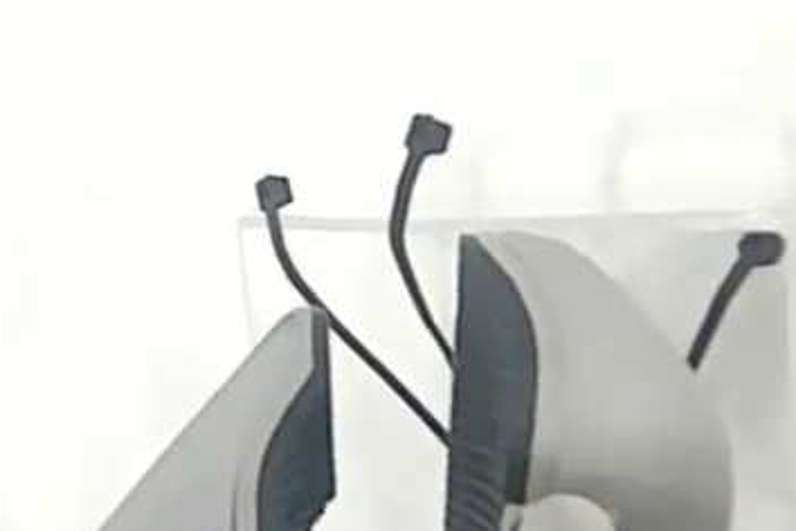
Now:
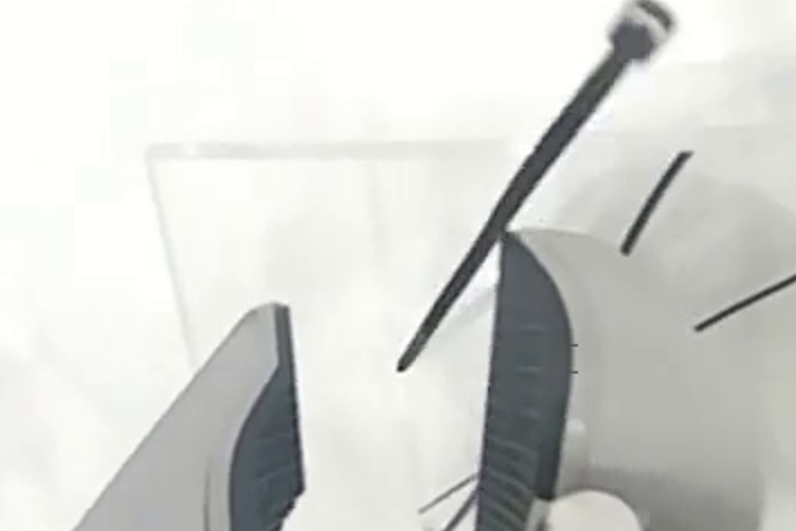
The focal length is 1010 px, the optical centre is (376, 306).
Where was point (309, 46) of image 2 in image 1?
[640, 134]
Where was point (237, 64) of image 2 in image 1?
[550, 147]
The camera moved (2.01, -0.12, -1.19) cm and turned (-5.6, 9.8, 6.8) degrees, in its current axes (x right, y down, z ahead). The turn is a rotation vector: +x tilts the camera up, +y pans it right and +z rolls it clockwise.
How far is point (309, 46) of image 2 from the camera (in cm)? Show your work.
In image 1: (640, 134)
Lens distortion: small
Without the rotation = (640, 134) rotated by (5.6, -9.8, -6.8) degrees = (438, 17)
Disparity in x = 438 - 309 = 129 px
Pixels from centre = 438 - 376 = 62 px
Depth = (focal length × move right - pixels from centre × move ahead) / disparity = (1010 × 2.01 - 62 × (-1.19)) / 129 = (2030.1 - (-73.78)) / 129 = 2103.88 / 129 = 16.3 cm
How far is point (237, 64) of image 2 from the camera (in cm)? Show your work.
In image 1: (550, 147)
Lens distortion: small
Without the rotation = (550, 147) rotated by (5.6, -9.8, -6.8) degrees = (352, 37)
Disparity in x = 352 - 237 = 115 px
Pixels from centre = 352 - 376 = -24 px
Depth = (focal length × move right - pixels from centre × move ahead) / disparity = (1010 × 2.01 - (-24) × (-1.19)) / 115 = (2030.1 - 28.56) / 115 = 2001.54 / 115 = 17.4 cm
